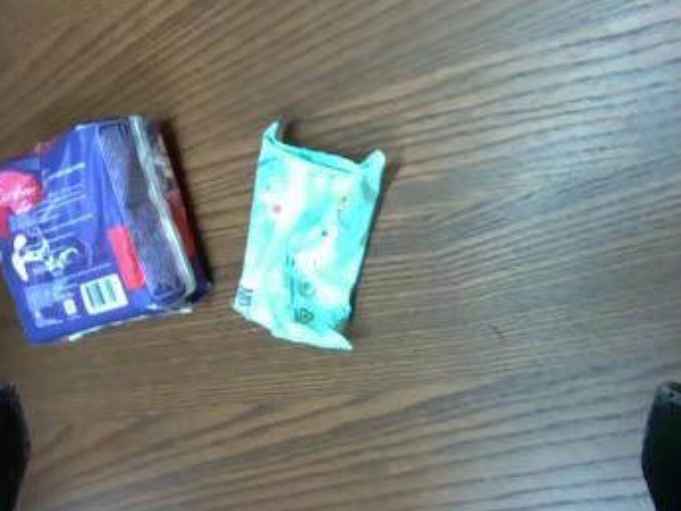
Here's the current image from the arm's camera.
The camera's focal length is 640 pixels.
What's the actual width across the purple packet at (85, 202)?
Around 129 millimeters.
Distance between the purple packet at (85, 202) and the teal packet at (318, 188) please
Around 144 millimeters.
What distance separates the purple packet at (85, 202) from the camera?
Around 381 millimeters.
